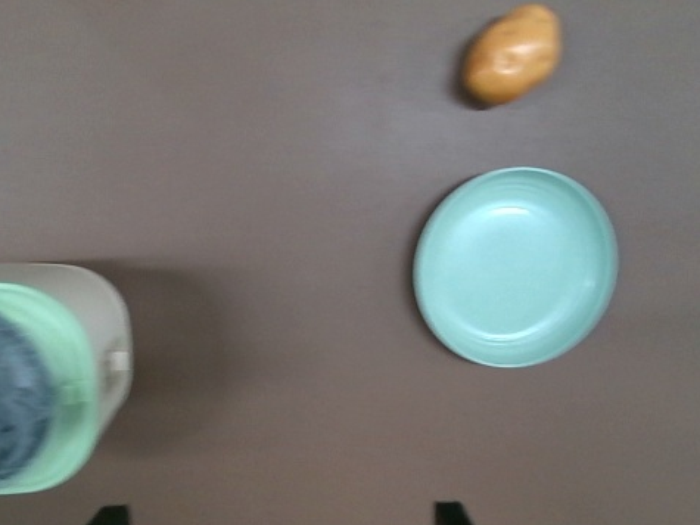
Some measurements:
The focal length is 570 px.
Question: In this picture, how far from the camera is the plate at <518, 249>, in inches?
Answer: roughly 22 in

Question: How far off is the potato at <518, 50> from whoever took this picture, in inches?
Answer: roughly 19 in

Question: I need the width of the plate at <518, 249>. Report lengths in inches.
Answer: roughly 8 in

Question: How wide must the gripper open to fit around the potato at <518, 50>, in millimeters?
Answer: roughly 64 mm

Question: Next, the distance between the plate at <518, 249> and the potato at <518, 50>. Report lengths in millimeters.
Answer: roughly 186 mm

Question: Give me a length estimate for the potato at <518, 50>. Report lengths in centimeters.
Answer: roughly 9 cm

